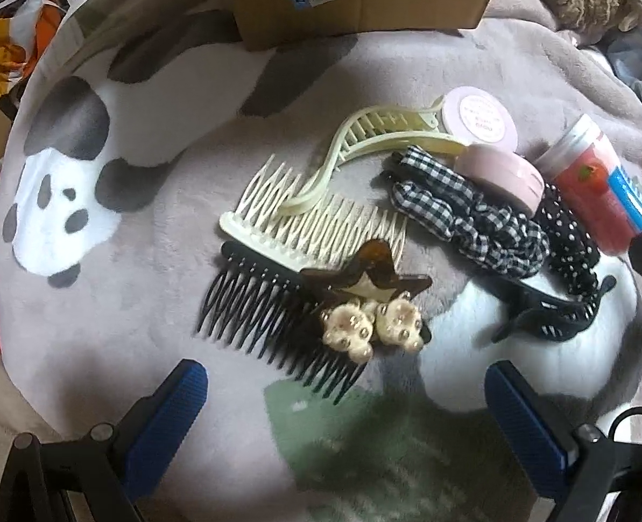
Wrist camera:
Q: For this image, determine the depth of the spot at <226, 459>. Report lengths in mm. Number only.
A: 141
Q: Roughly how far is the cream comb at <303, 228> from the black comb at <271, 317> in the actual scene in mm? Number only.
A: 44
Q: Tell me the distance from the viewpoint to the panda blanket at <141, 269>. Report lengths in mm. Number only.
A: 160
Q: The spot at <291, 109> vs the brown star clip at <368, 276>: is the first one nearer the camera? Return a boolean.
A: False
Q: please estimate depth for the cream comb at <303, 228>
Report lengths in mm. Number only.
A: 157
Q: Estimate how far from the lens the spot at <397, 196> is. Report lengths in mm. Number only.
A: 156
